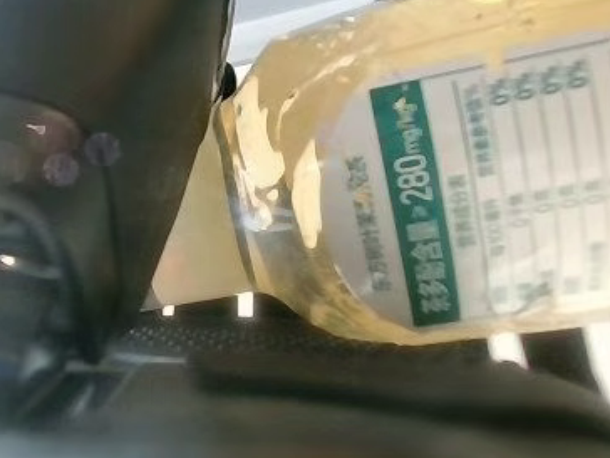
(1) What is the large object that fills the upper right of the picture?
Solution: A bottle of pale yellow drink
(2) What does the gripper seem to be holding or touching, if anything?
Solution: A clear plastic bottle of yellowish drink
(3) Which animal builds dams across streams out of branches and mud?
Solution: The beaver
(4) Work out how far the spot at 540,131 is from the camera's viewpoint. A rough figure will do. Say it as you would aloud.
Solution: eight centimetres
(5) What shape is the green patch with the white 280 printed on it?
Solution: It is a long, narrow rectangle.
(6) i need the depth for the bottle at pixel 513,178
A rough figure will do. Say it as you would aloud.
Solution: eight centimetres
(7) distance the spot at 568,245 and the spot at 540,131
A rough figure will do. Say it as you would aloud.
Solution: two centimetres
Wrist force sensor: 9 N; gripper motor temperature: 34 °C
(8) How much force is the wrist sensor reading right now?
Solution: 9 N
